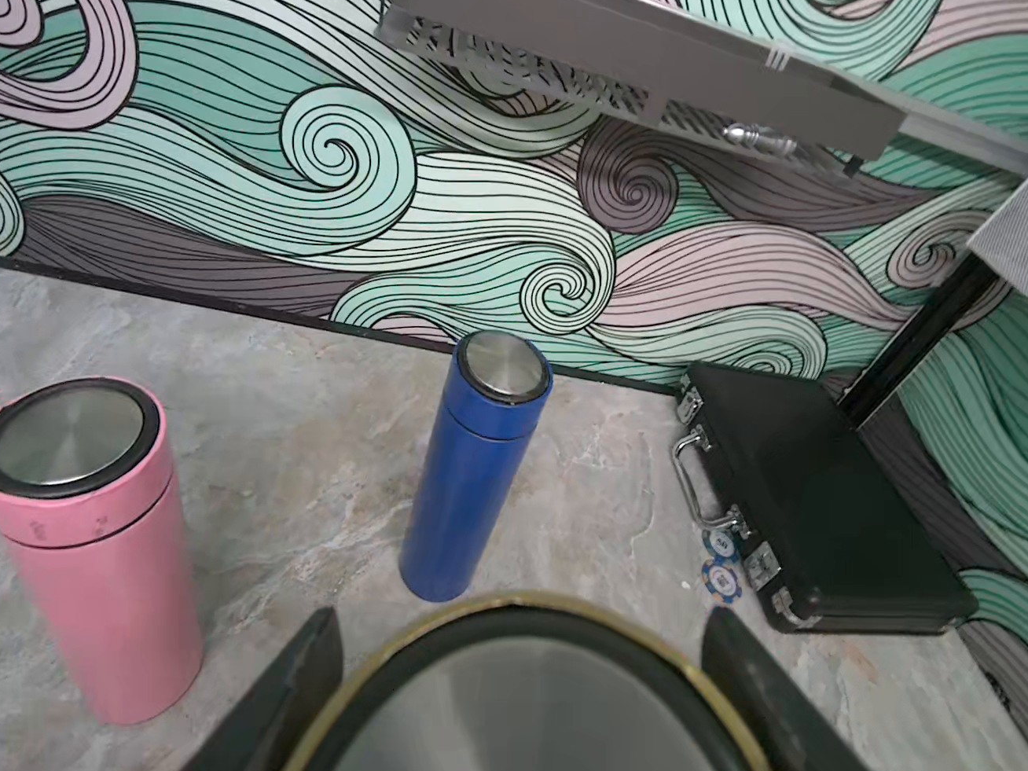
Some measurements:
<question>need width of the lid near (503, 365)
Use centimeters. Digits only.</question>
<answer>5.7</answer>
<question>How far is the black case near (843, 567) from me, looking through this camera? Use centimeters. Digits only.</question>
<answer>49.6</answer>
